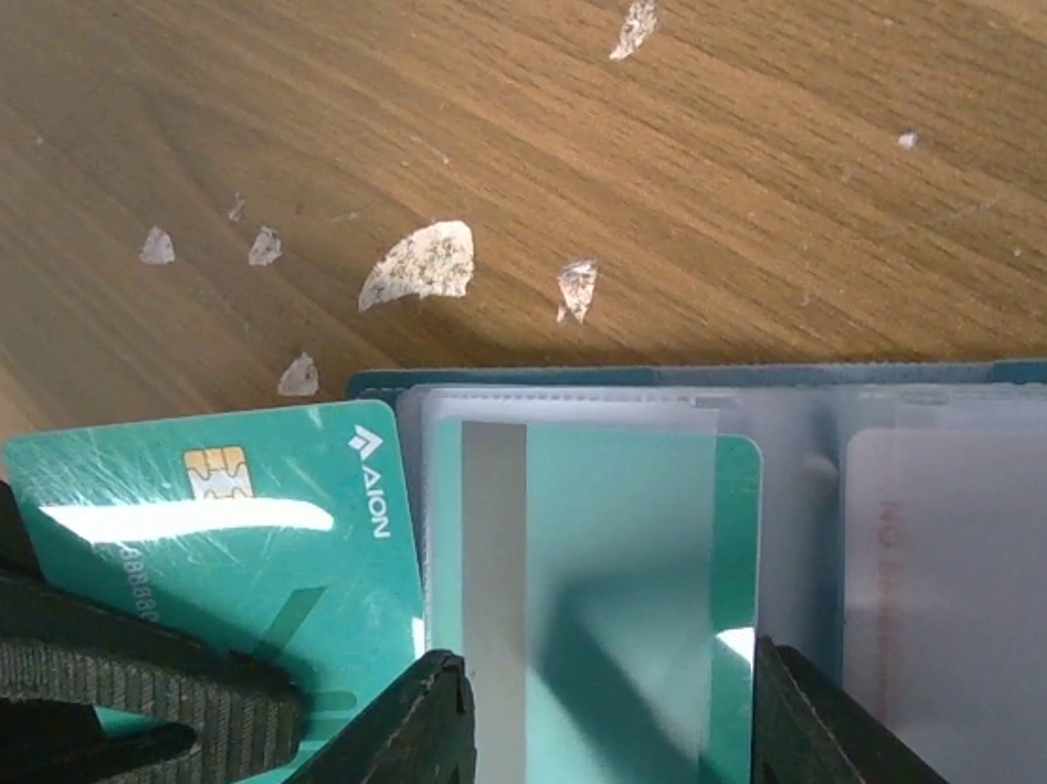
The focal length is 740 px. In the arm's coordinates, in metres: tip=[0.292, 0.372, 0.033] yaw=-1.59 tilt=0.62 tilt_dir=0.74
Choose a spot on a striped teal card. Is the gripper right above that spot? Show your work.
Striped teal card: at (604, 549)
Spot straight below the gripper: (624, 679)
Error right in the picture: about -0.002 m
Error up in the picture: about 0.018 m
Picture right, in the arm's axes = (cos(yaw), sin(yaw)) = (cos(-1.59), sin(-1.59)) = (-0.019, -1.000)
Picture up, in the arm's axes = (-sin(yaw), cos(yaw)) = (1.000, -0.019)
Move = error right * picture right + error up * picture up = -0.002 * (-0.019, -1.000) + 0.018 * (1.000, -0.019) = (0.018, 0.002) m
Goal = tip + move = (0.292, 0.372) + (0.018, 0.002) = (0.310, 0.374) m
Distance to move = sqrt(0.018^2 + 0.002^2) = 0.018 m
Lined up (within 0.02 m)? 0.018 < 0.02, so yes
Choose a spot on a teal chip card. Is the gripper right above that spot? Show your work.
Teal chip card: at (227, 528)
Spot straight below the gripper: (624, 679)
Error right in the picture: about -0.056 m
Error up in the picture: about 0.020 m
Picture right, in the arm's axes = (cos(yaw), sin(yaw)) = (cos(-1.59), sin(-1.59)) = (-0.019, -1.000)
Picture up, in the arm's axes = (-sin(yaw), cos(yaw)) = (1.000, -0.019)
Move = error right * picture right + error up * picture up = -0.056 * (-0.019, -1.000) + 0.020 * (1.000, -0.019) = (0.021, 0.056) m
Goal = tip + move = (0.292, 0.372) + (0.021, 0.056) = (0.313, 0.428) m
Distance to move = sqrt(0.021^2 + 0.056^2) = 0.060 m
Lined up (within 0.02 m)? 0.060 >= 0.02, so no
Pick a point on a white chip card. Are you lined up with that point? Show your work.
White chip card: at (1019, 620)
Spot straight below the gripper: (624, 679)
Error right in the picture: about 0.047 m
Error up in the picture: about 0.013 m
Picture right, in the arm's axes = (cos(yaw), sin(yaw)) = (cos(-1.59), sin(-1.59)) = (-0.019, -1.000)
Picture up, in the arm's axes = (-sin(yaw), cos(yaw)) = (1.000, -0.019)
Move = error right * picture right + error up * picture up = 0.047 * (-0.019, -1.000) + 0.013 * (1.000, -0.019) = (0.012, -0.047) m
Goal = tip + move = (0.292, 0.372) + (0.012, -0.047) = (0.304, 0.325) m
Distance to move = sqrt(0.012^2 + (-0.047)^2) = 0.049 m
Lined up (within 0.02 m)? 0.049 >= 0.02, so no
